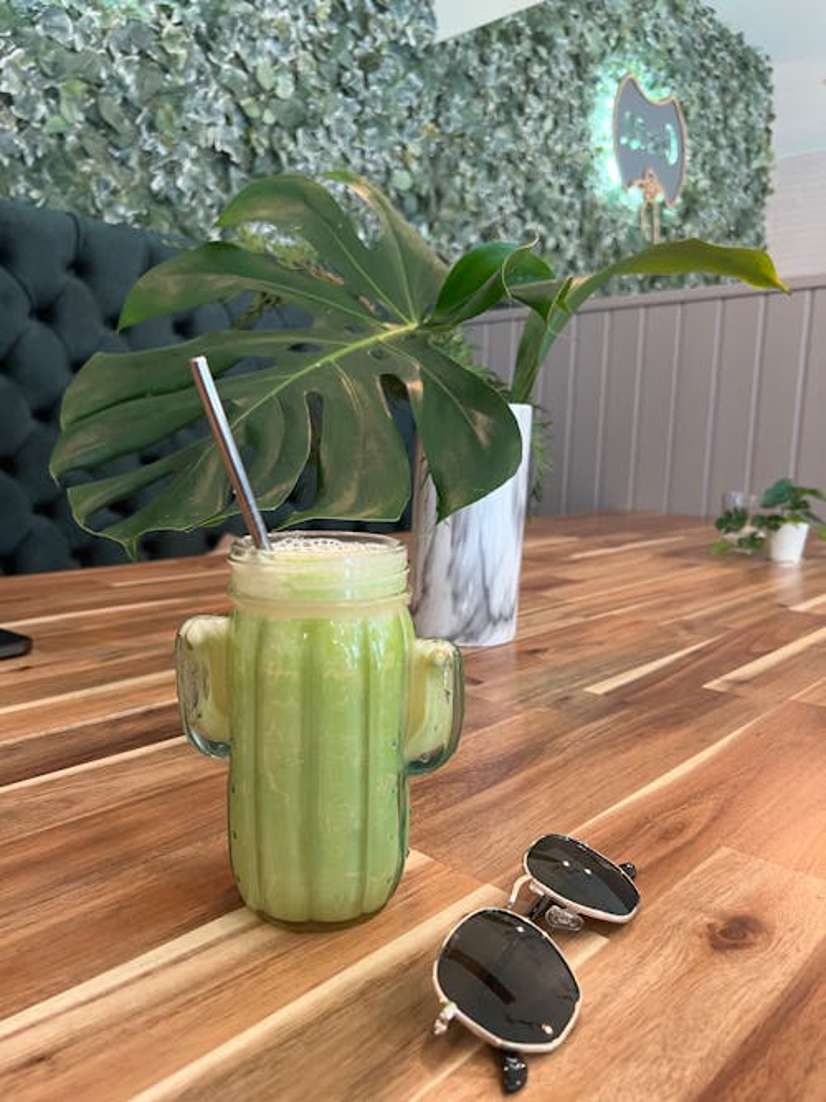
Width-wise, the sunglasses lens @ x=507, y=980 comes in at 4.9 centimeters.
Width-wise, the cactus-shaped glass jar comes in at 9.8 centimeters.
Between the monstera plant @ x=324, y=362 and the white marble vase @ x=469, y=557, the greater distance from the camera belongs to the white marble vase.
